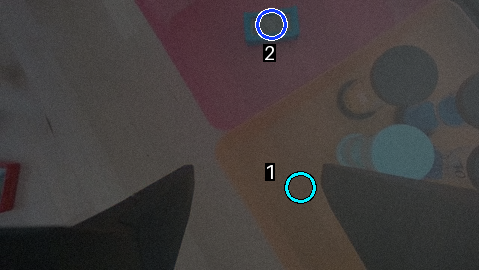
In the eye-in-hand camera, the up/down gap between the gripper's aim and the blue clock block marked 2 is 0.077 m up.
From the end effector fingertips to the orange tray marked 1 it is 0.188 m.
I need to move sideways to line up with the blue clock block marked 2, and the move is 0.028 m to the right.
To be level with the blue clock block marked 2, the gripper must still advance 0.216 m.
